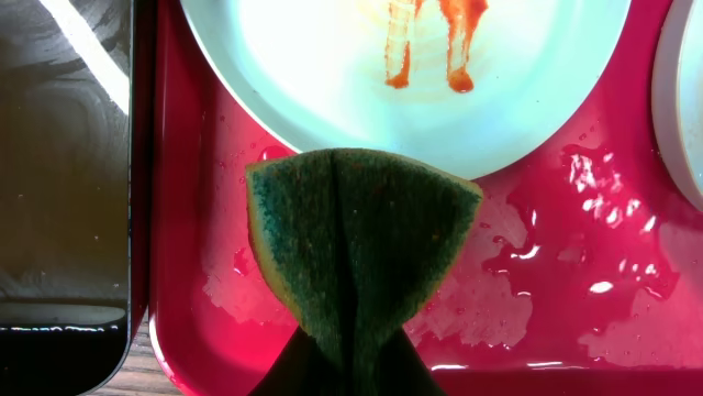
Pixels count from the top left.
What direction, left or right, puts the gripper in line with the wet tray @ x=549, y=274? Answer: Right
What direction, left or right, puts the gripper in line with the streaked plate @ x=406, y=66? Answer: Right
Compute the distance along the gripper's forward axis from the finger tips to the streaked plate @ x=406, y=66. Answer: 3.8 in
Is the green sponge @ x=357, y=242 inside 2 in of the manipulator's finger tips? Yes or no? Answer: Yes
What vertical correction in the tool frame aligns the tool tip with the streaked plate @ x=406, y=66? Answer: Up by 2.2 in
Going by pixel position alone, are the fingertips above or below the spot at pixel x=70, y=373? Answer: Above
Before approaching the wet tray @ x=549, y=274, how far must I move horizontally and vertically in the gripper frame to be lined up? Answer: Right by 4.0 in, down by 1.7 in
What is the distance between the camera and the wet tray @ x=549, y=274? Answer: 7.1 in
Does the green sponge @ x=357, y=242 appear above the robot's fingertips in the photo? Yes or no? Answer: Yes
